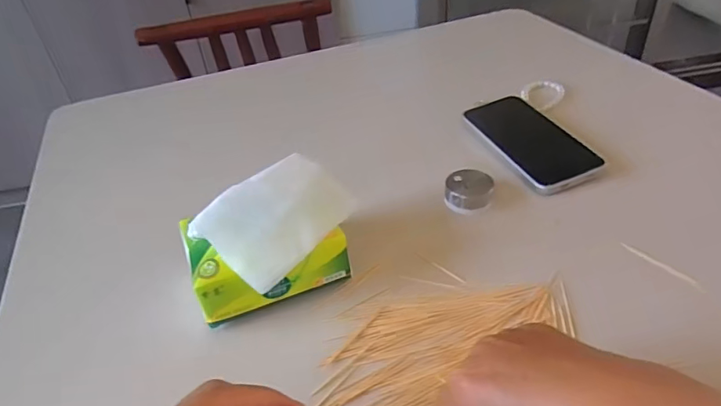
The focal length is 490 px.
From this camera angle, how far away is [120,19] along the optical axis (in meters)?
1.463

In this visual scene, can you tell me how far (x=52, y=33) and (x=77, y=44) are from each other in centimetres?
6.5

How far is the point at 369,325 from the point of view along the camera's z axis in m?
0.377

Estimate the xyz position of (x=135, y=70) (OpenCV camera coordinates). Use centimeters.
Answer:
(-69.4, -41.1, 152.8)

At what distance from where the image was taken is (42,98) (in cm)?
143.2

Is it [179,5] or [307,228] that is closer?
[307,228]

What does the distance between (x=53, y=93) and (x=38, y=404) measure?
132.2cm

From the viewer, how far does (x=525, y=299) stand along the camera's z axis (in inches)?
15.18

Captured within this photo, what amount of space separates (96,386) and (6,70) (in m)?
1.325

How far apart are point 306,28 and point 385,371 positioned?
96.5cm

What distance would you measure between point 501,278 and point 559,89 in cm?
34.3

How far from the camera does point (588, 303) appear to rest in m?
0.382

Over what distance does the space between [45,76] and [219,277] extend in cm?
140.0

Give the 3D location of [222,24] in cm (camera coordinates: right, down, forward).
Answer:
(-29.1, -37.8, 104.7)

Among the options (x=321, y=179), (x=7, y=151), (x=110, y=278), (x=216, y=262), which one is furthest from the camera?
(x=7, y=151)

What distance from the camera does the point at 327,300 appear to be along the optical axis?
15.84 inches

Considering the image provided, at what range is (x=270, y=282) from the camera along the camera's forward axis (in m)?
0.367

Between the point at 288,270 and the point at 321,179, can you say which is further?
the point at 321,179

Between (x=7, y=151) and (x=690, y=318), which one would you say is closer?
(x=690, y=318)

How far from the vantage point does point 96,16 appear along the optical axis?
1439mm

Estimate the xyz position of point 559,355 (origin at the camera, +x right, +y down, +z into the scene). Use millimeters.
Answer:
(97, 74, 241)

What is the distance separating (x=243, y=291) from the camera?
36.5 centimetres

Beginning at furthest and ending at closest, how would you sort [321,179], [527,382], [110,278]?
1. [110,278]
2. [321,179]
3. [527,382]
